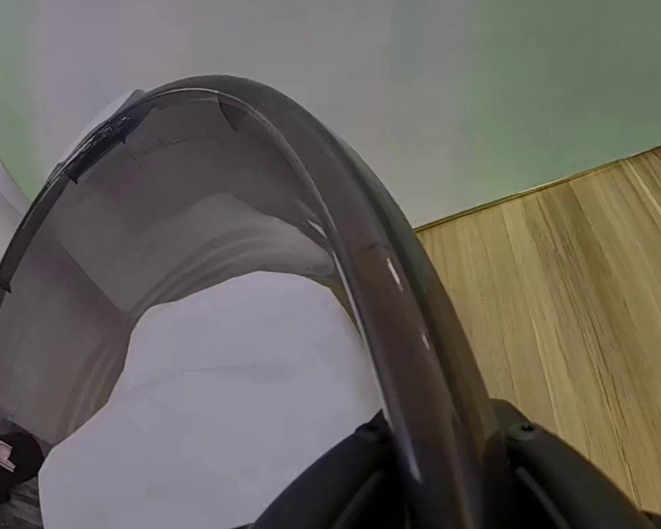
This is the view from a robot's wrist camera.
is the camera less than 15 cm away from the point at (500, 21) No.
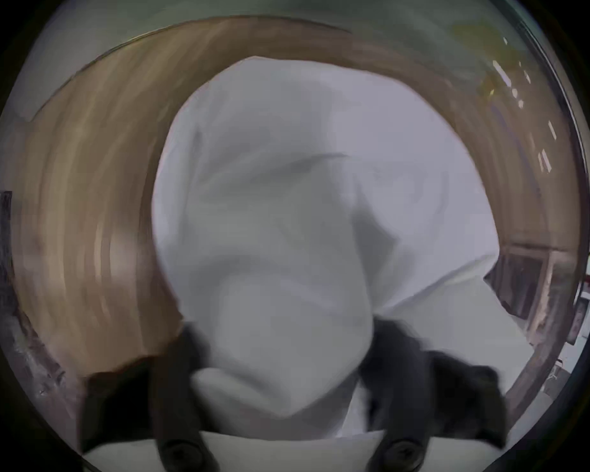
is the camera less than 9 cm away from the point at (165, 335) No.
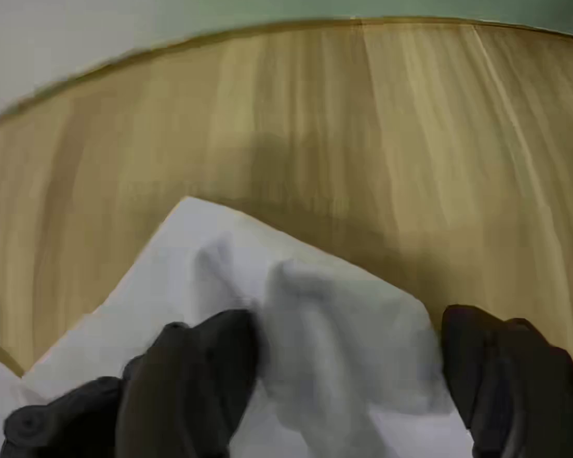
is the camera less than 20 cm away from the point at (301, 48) Yes.
